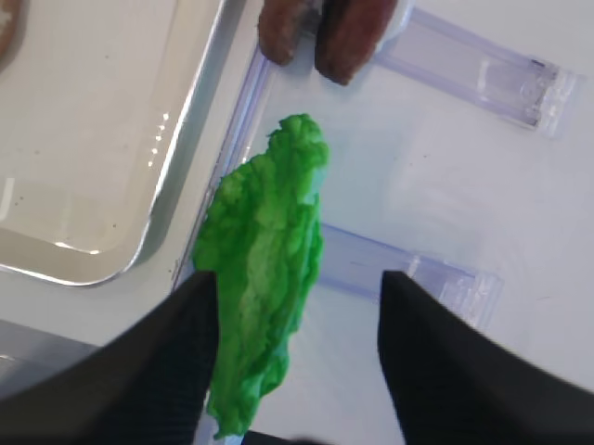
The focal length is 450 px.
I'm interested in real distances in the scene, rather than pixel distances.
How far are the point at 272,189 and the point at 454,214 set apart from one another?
13.4 cm

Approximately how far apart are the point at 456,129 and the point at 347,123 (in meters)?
0.064

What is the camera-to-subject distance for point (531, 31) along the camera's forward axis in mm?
257

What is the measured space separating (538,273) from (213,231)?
20.0cm

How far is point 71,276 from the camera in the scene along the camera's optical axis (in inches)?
8.67

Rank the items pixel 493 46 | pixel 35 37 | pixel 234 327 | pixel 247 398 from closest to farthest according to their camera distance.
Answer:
pixel 247 398, pixel 234 327, pixel 35 37, pixel 493 46

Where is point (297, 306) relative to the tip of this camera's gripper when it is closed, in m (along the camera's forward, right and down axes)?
(0.025, 0.000, 0.007)

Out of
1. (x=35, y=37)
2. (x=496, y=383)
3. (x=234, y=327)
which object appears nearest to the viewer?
(x=496, y=383)

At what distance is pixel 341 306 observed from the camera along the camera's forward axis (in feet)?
0.877

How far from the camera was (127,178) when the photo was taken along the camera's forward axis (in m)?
0.234

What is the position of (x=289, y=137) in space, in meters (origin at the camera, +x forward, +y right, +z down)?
(0.174, -0.004, -0.027)

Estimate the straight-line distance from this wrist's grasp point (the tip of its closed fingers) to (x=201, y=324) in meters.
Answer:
0.029

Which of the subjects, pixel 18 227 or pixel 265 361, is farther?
pixel 18 227

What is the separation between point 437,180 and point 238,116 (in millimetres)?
119

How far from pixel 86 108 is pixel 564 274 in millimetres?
292

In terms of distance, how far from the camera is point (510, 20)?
0.254 metres

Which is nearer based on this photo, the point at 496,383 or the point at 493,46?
the point at 496,383

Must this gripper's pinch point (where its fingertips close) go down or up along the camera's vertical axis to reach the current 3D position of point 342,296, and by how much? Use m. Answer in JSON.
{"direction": "down", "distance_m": 0.027}

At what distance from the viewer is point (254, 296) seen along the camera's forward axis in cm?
16.1

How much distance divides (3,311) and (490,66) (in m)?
0.295

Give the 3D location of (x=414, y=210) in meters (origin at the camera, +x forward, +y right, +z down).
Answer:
(0.264, 0.067, 0.002)

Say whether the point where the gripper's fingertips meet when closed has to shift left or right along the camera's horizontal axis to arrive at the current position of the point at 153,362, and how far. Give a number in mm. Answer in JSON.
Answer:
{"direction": "left", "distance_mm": 24}

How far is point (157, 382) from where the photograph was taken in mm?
74

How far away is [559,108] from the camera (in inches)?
10.49

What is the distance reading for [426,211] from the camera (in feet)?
0.870

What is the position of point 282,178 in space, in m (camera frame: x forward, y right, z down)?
(0.178, -0.007, -0.012)

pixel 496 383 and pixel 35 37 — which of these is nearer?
pixel 496 383
